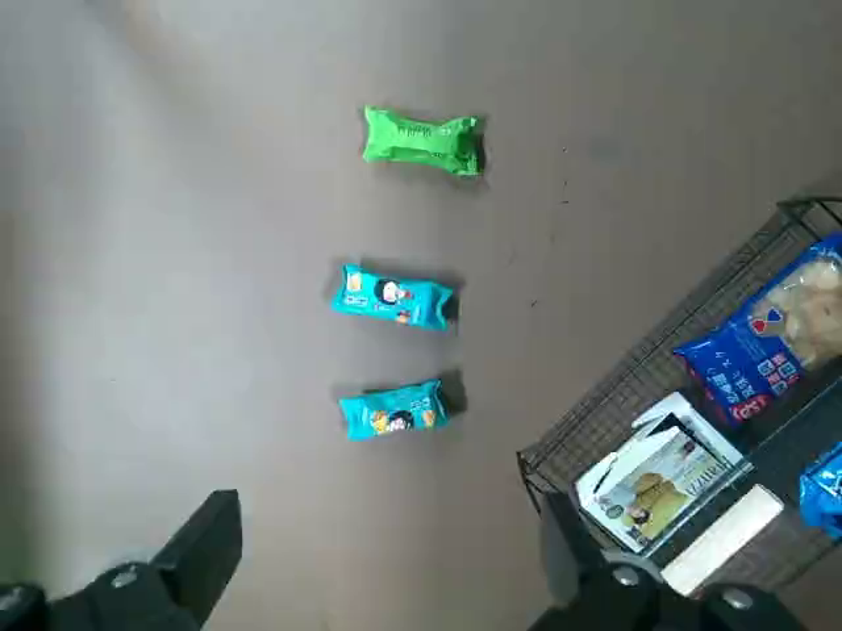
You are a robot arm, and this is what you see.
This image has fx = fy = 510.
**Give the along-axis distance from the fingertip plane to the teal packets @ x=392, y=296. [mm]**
Approximately 413 mm.

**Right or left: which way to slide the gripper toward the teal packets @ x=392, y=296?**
Left, no doubt.

